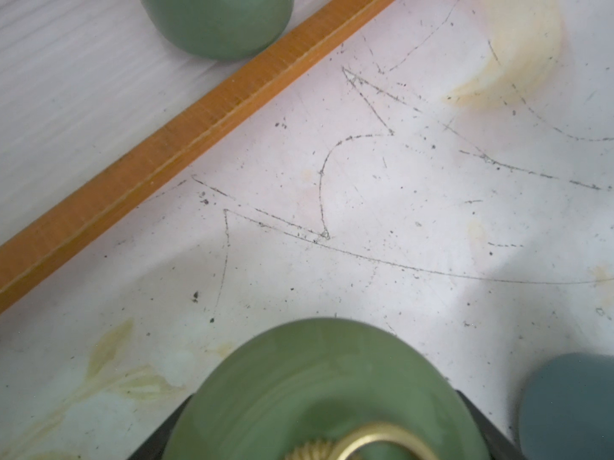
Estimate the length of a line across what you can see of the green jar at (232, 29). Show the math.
True size ≈ 6.1 cm
Edges: (159, 29), (283, 29)
Size in the image = 283 - 159 = 124 px
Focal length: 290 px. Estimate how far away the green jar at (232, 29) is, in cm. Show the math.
Distance = focal length · true size / size in the image = 290 · 6.1 / 124 = 14.3 cm
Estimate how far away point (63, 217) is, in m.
0.120
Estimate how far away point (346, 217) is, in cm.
15.8
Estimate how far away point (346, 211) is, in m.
0.158
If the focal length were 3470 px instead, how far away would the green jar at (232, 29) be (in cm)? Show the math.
Distance = focal length · true size / size in the image = 3470 · 6.1 / 124 = 170.7 cm
